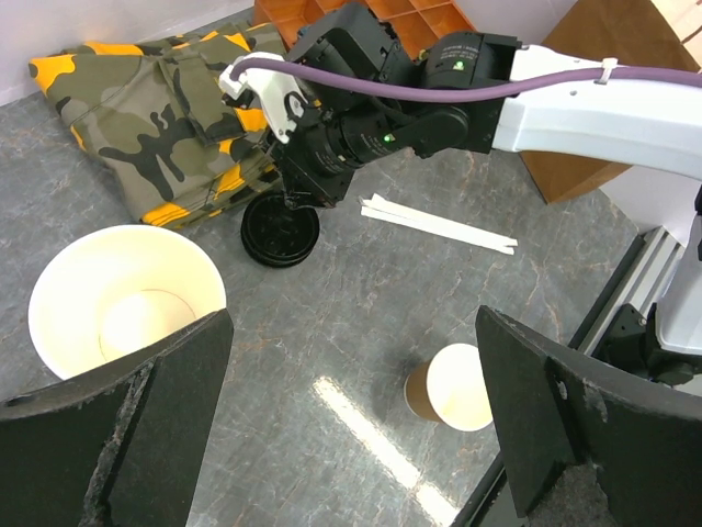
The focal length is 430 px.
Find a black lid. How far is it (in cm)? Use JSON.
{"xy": [279, 235], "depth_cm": 53.0}
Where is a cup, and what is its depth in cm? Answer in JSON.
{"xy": [444, 390], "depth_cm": 43.8}
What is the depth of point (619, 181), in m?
0.754
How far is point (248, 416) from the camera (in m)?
0.457
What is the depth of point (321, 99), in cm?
34.3
